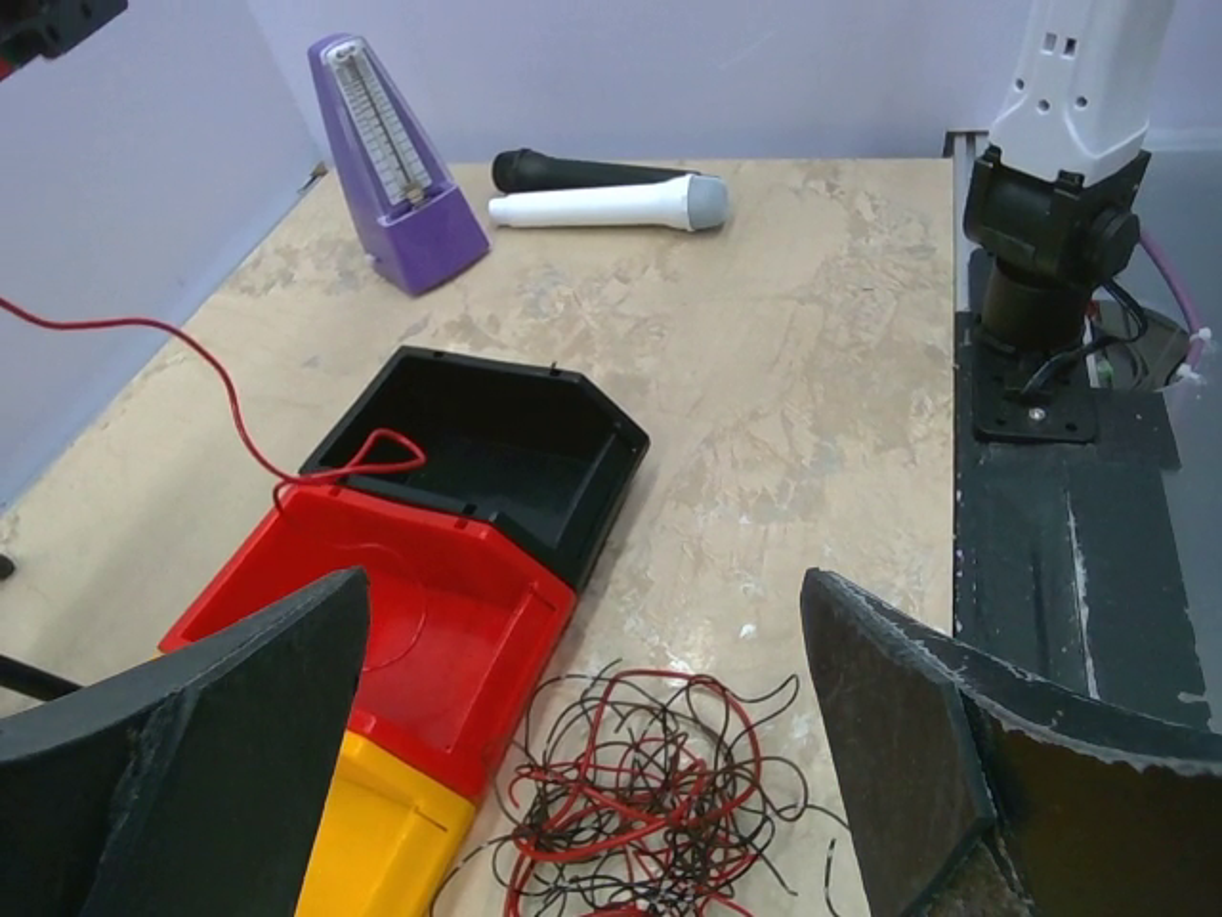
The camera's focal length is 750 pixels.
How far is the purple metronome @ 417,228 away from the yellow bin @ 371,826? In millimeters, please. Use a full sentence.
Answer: The straight-line distance between the purple metronome @ 417,228 and the yellow bin @ 371,826 is 482 millimeters.
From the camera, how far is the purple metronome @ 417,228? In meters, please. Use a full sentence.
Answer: The range from the camera to the purple metronome @ 417,228 is 0.653 meters.
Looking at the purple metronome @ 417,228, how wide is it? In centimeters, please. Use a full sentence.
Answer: Side to side, the width of the purple metronome @ 417,228 is about 9.0 centimeters.
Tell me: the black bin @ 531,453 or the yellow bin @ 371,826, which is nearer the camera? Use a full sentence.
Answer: From the camera's viewpoint, the closer of the black bin @ 531,453 and the yellow bin @ 371,826 is the yellow bin.
